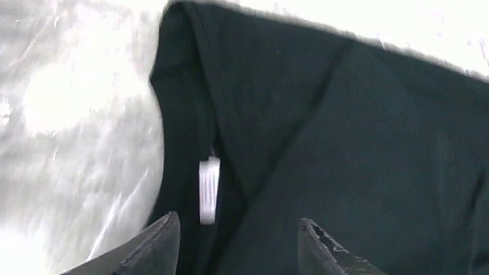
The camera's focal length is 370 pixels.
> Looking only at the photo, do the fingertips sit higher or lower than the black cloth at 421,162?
lower
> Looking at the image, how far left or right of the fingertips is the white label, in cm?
2.2 centimeters to the left
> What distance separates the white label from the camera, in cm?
about 23.5 centimeters
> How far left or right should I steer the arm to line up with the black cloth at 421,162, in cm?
14.7 centimeters to the right
